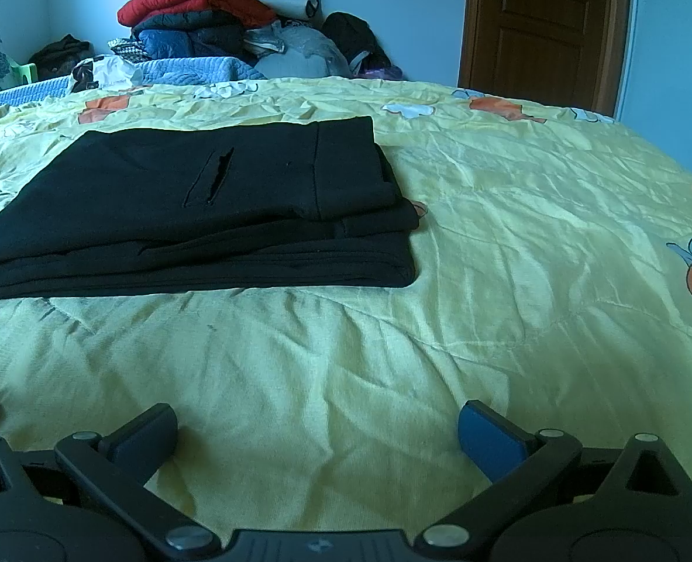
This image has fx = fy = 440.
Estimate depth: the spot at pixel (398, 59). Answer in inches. 89.1 inches
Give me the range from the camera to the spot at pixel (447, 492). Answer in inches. 4.9 inches
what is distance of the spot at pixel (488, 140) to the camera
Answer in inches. 16.8 inches
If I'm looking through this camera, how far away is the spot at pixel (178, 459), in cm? 13.0 centimeters
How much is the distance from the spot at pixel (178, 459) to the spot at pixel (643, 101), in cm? 150.5 centimeters
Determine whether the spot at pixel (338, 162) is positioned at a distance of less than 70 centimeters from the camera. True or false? true
